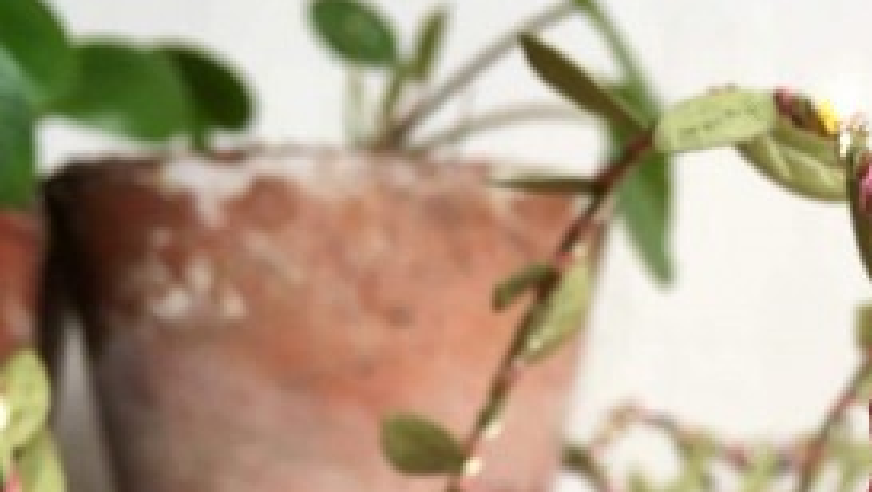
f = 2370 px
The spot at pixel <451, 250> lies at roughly 394 millimetres from the camera.
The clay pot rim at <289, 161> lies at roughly 383 millimetres from the camera.
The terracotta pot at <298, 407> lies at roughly 391 millimetres from the camera.
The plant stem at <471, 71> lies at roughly 444 millimetres from the camera.
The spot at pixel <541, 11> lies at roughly 505 millimetres from the camera.
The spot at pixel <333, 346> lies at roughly 390 millimetres from the camera.
